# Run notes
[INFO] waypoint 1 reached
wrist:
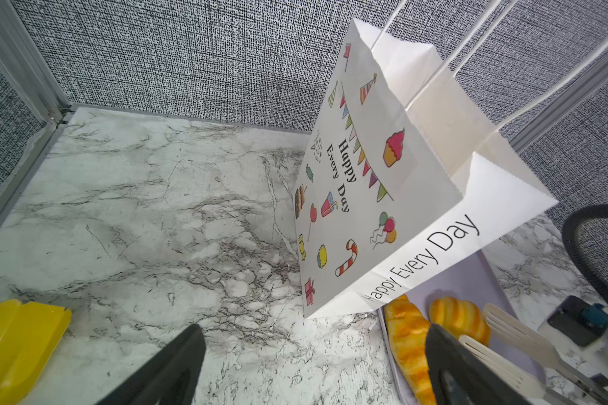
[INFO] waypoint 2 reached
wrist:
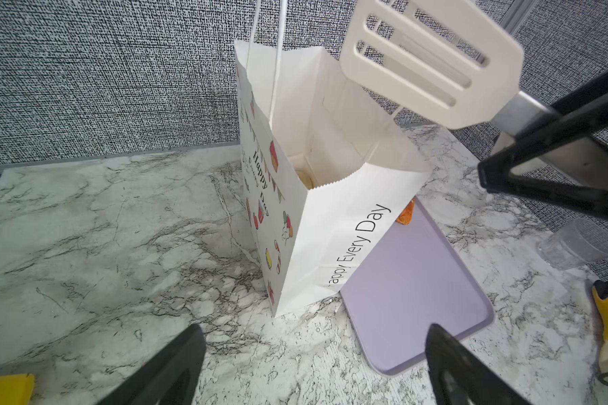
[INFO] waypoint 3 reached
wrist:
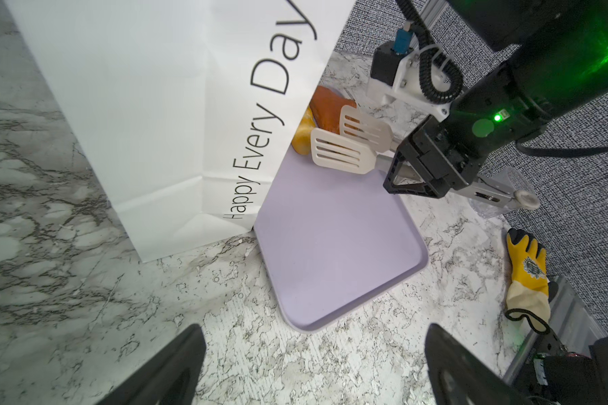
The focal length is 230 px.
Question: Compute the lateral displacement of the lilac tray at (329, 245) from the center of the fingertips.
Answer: right 2.6 centimetres

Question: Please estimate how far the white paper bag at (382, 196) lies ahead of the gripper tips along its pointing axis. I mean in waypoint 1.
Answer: 9.0 centimetres

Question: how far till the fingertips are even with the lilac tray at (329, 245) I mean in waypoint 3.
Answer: 19.7 centimetres

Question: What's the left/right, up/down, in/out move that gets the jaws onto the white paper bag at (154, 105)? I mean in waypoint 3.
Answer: left 6.9 centimetres; up 8.1 centimetres; forward 4.9 centimetres

